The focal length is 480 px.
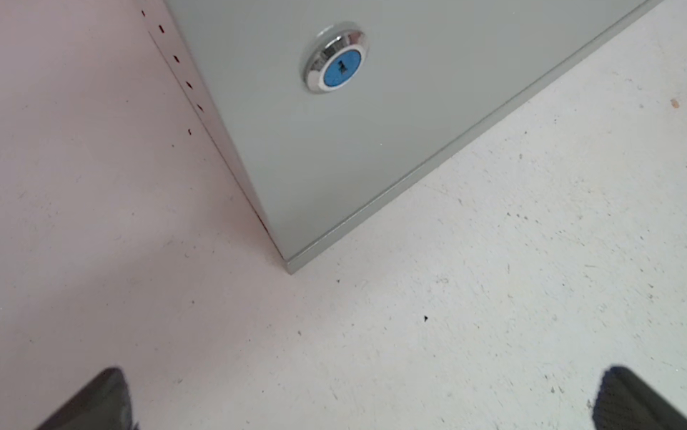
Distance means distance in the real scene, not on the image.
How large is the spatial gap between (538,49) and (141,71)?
0.29m

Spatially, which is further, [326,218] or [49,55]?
[49,55]

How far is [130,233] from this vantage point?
0.33 m

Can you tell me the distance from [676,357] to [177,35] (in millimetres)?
320

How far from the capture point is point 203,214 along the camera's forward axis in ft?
1.09

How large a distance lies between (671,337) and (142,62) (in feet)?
1.34

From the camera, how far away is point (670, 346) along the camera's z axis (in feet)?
0.97

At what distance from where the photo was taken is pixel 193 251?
32.3 cm

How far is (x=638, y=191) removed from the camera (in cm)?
32.6

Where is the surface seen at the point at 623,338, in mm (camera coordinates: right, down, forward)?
(169, 67, 298)

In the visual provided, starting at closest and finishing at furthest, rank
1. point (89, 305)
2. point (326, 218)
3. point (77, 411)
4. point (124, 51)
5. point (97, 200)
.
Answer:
1. point (77, 411)
2. point (326, 218)
3. point (89, 305)
4. point (97, 200)
5. point (124, 51)

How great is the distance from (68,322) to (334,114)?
0.733ft

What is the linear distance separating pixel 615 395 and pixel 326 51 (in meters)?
0.11

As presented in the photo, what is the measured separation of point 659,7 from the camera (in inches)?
14.84

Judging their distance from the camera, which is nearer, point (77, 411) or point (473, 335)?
point (77, 411)

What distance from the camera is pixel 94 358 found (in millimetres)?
305

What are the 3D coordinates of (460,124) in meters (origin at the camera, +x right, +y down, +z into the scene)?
(0.076, -0.056, 0.301)

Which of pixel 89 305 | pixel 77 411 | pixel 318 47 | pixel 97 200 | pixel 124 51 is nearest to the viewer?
pixel 77 411

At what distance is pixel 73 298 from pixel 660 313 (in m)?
0.36

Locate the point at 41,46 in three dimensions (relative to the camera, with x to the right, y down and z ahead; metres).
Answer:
(-0.243, -0.128, 0.381)

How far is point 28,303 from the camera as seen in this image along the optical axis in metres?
0.32

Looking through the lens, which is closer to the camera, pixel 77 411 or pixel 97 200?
pixel 77 411

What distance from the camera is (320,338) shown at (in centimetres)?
30.4
